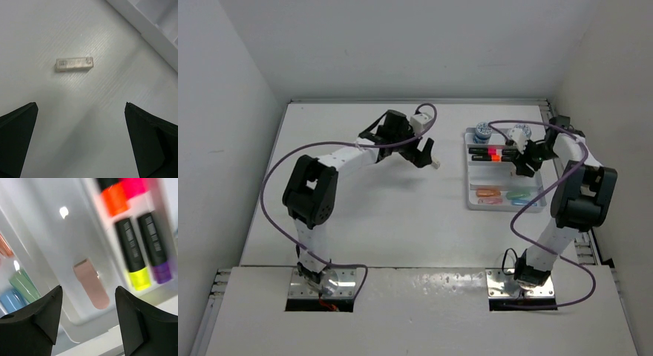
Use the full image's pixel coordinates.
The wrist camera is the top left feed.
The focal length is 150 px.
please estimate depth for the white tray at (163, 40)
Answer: 24.6 centimetres, roughly.
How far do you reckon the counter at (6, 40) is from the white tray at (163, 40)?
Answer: Estimated: 24.7 centimetres.
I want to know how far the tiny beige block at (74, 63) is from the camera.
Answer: I'd say 22.2 centimetres.
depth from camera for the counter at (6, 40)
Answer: The depth is 23.1 centimetres.
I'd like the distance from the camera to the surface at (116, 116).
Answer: The surface at (116, 116) sits about 26.3 centimetres away.
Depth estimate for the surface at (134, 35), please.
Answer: The surface at (134, 35) sits about 27.3 centimetres away.
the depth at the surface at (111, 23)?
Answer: Estimated at 26.5 centimetres.
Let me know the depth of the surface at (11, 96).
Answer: 23.1 centimetres or so.
